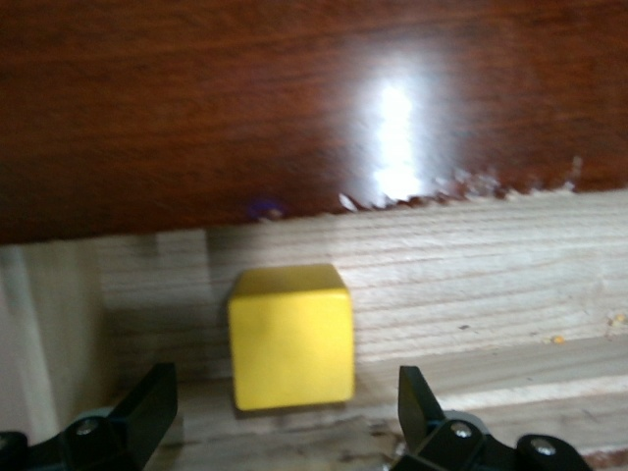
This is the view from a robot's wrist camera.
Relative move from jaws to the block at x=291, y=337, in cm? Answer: 0.0 centimeters to the right / 1.7 centimeters up / 0.0 centimeters forward
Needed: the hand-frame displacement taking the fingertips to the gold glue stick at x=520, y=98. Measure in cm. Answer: no gold glue stick in view
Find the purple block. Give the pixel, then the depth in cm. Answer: purple block not found
